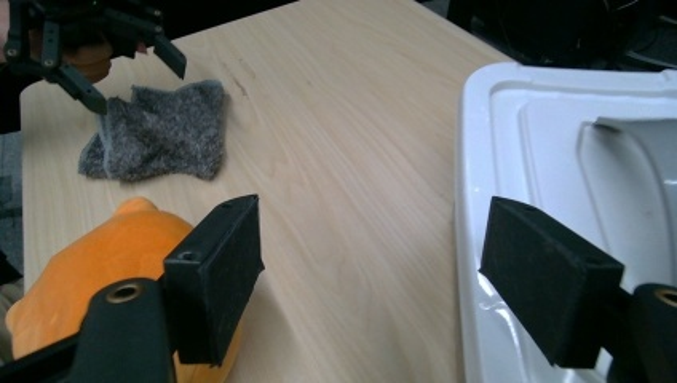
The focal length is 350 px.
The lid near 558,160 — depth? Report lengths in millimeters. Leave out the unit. 186
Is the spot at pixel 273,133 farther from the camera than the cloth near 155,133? Yes.
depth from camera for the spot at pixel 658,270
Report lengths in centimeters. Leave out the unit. 14.2
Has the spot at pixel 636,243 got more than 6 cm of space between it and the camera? Yes.
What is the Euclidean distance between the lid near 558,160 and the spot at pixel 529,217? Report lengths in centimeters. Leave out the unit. 12.7
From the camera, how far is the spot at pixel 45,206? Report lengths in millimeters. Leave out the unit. 354
